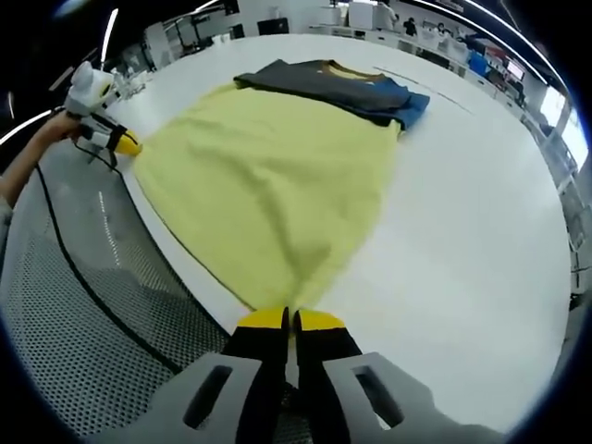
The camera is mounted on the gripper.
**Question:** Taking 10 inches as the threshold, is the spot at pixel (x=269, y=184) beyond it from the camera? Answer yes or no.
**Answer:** No.

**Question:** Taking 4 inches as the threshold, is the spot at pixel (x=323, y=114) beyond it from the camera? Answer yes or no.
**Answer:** Yes.

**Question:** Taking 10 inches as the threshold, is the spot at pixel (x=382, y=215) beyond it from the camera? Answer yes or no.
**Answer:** No.

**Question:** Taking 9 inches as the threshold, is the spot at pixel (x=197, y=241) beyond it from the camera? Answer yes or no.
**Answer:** No.

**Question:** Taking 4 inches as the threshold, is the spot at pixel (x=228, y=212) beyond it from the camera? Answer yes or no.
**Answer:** Yes.

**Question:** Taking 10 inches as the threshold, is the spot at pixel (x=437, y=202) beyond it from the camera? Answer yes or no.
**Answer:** No.

